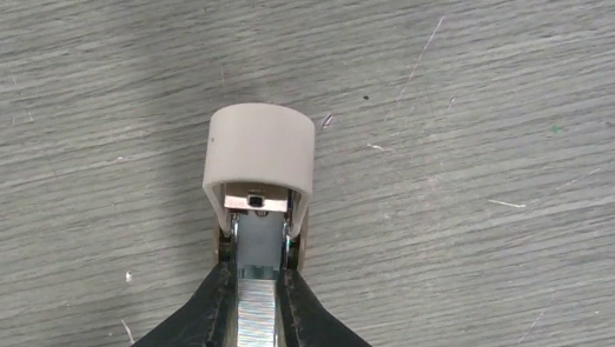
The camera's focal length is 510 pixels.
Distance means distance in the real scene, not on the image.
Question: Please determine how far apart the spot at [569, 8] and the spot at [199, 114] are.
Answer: 116 millimeters

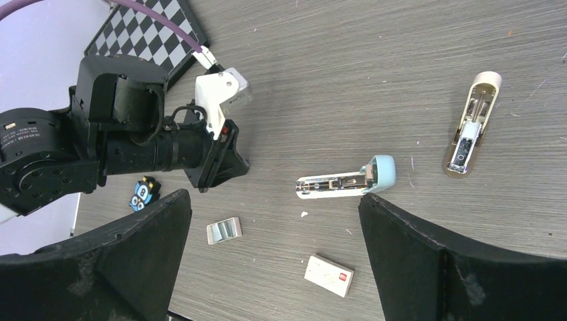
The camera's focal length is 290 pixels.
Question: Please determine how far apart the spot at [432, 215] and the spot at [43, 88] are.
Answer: 844 millimeters

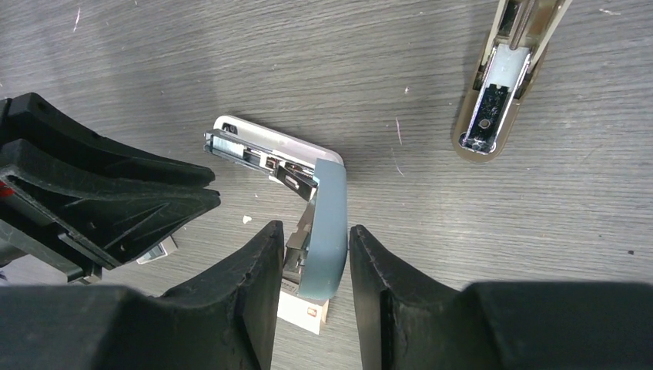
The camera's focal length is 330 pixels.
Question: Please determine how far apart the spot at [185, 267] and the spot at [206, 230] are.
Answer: 65 millimeters

